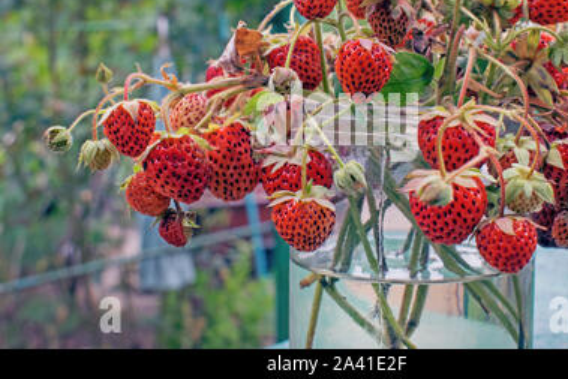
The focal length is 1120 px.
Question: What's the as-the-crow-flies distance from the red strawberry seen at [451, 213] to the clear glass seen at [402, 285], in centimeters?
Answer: 6.0 centimeters

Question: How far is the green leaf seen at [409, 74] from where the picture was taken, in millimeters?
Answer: 329 millimeters

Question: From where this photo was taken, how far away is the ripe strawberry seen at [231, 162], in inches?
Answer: 12.8 inches

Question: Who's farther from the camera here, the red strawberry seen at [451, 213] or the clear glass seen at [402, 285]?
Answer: the clear glass

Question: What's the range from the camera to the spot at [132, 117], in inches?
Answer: 12.7 inches

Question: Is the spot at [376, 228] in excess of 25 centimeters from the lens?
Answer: yes

